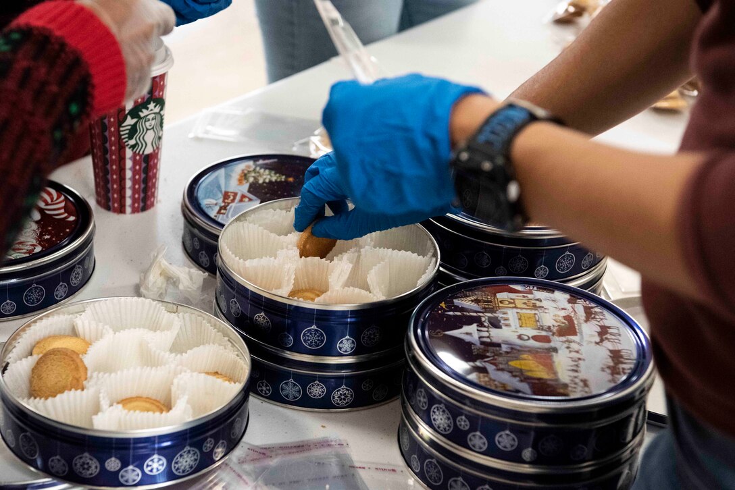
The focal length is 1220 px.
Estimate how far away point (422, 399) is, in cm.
95.1
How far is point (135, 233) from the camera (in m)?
1.268
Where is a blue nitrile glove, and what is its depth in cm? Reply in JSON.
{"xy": [384, 156], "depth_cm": 85.6}
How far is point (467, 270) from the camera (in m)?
1.156
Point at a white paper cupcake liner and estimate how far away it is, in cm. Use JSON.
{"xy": [41, 333], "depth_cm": 100.1}
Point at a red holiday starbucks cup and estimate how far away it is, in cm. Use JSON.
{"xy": [131, 147], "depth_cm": 122.9}
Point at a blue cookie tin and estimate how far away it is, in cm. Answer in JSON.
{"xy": [528, 372], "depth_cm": 95.0}
